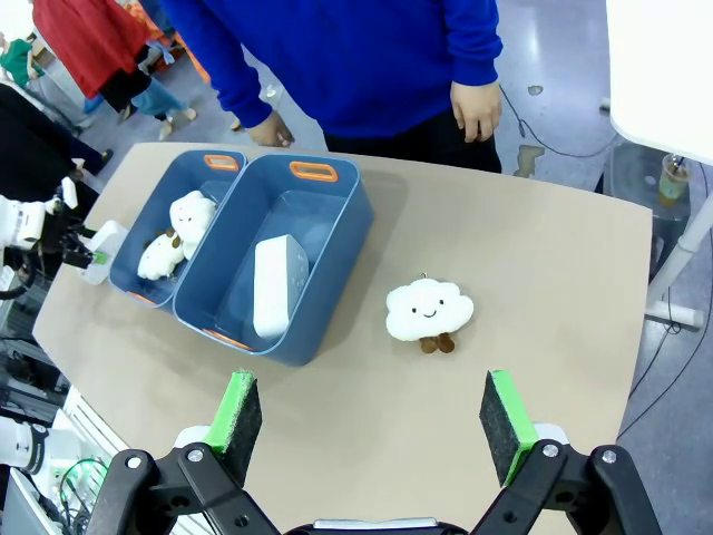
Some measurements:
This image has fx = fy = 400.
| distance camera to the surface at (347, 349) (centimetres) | 51.1 |
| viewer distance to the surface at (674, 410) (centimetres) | 94.8 |
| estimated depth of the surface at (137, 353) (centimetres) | 63.4 |
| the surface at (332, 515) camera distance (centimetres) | 42.3 |
